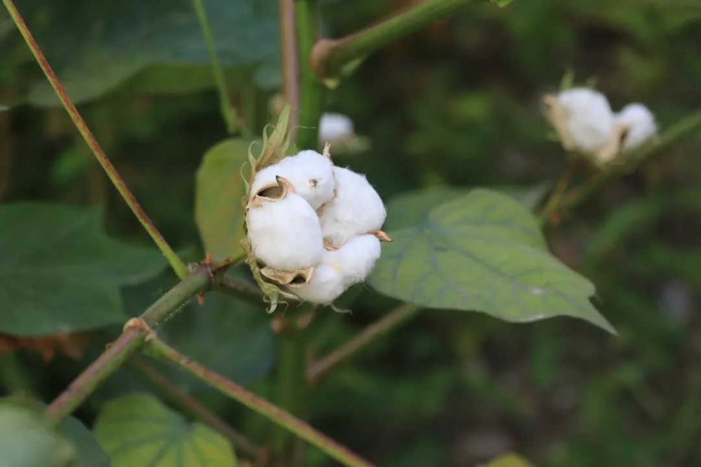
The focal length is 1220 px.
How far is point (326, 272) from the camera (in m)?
0.394
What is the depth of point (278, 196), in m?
0.396
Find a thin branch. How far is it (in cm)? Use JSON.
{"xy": [126, 344], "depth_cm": 38.2}
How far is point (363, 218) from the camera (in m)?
0.409
